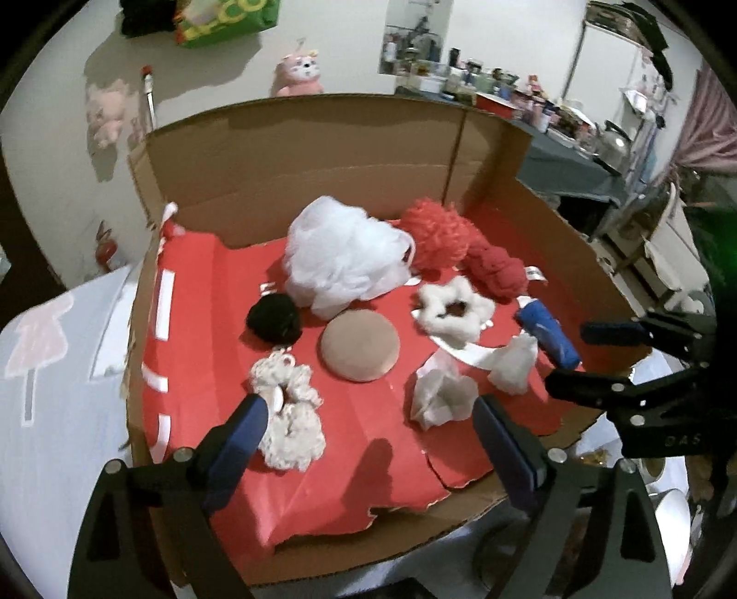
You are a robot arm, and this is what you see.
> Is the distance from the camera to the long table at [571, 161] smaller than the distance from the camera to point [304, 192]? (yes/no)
No
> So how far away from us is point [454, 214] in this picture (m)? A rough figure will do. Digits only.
0.22
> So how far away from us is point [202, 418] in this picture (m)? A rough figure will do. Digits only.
0.14
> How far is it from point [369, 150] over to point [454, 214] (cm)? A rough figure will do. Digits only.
9
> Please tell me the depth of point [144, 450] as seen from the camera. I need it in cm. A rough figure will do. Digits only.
9
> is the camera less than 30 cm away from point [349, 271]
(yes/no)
Yes
